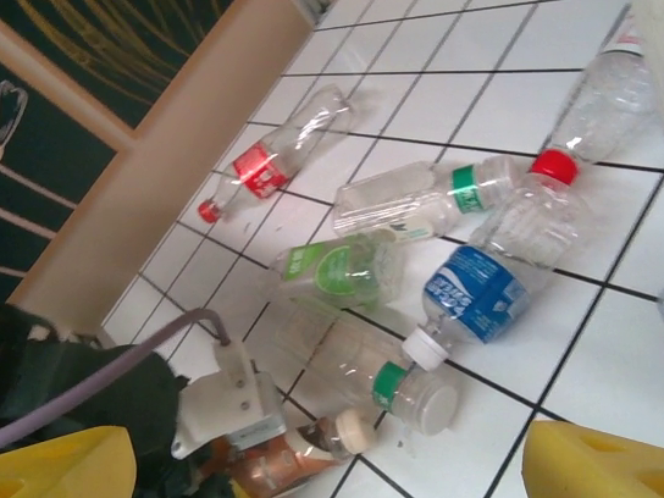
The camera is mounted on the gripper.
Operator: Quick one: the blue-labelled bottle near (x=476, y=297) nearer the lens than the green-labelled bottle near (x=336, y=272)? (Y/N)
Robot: Y
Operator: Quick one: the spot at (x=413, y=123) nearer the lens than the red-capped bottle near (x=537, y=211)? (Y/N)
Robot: N
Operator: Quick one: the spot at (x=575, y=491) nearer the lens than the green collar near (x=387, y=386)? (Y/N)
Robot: Y
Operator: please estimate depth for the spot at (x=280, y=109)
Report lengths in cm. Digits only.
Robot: 76.1
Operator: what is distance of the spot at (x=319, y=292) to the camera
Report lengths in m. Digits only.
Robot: 0.431
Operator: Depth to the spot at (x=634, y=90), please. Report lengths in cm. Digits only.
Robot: 37.4
